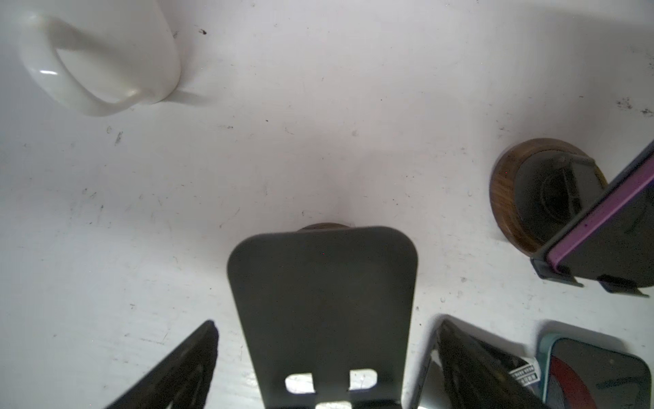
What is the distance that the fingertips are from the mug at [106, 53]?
179mm
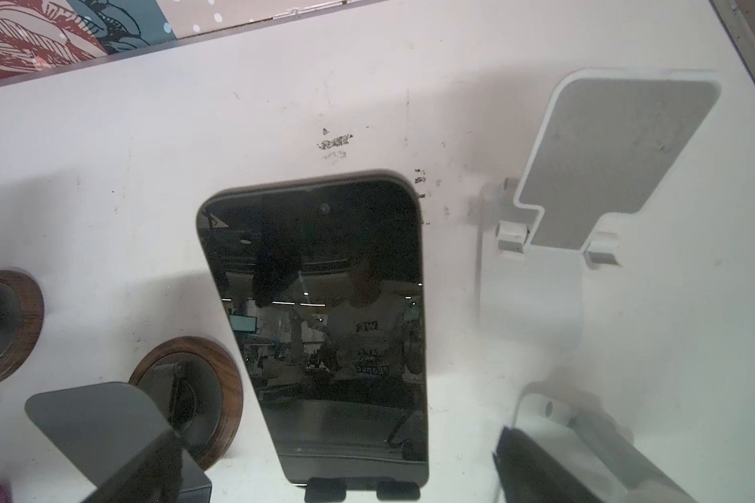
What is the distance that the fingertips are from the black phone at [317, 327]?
37mm
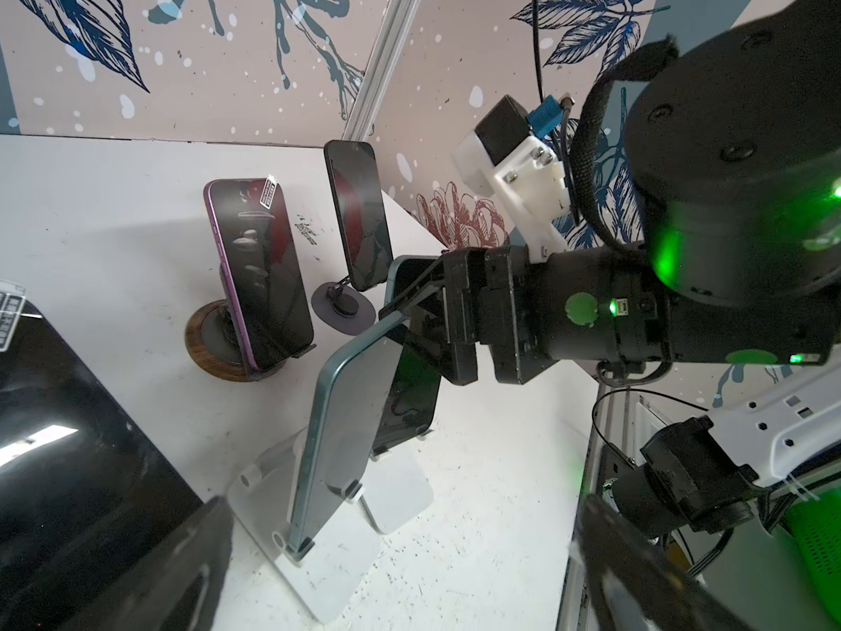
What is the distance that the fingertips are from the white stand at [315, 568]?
200mm
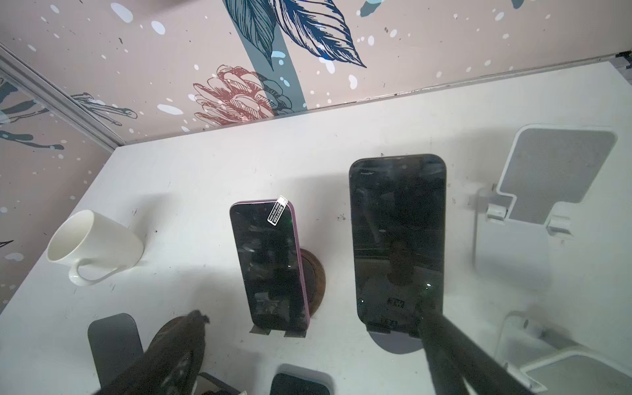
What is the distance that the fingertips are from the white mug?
420mm
